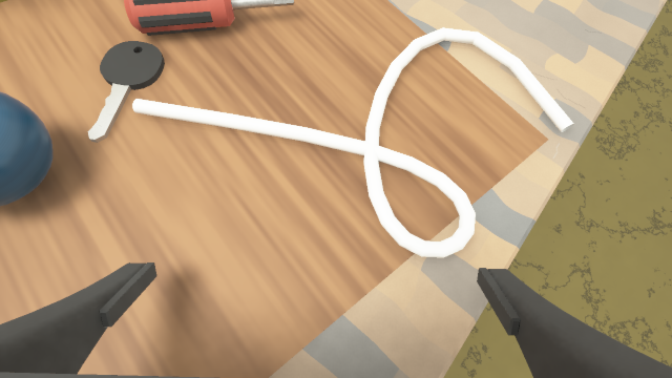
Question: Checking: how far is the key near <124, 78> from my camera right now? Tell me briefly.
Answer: The distance between the lens and the key near <124, 78> is 6.5 inches.

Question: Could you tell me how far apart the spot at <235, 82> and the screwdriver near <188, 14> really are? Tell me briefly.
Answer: The Euclidean distance from the spot at <235, 82> to the screwdriver near <188, 14> measures 1.5 inches.

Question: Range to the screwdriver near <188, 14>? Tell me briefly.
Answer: Seen from the camera, the screwdriver near <188, 14> lies at a depth of 6.7 inches.

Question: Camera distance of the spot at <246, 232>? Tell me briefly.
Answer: The estimated depth of the spot at <246, 232> from the camera is 5.6 inches.

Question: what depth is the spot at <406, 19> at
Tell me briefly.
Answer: Measured from the camera, the spot at <406, 19> is 7.9 inches away.

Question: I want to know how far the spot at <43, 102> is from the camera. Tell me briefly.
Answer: The distance between the lens and the spot at <43, 102> is 6.3 inches.

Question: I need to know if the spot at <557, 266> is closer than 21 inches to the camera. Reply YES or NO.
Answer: NO

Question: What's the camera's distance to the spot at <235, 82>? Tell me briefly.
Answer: Along the camera's viewing axis, the spot at <235, 82> is 6.8 inches out.

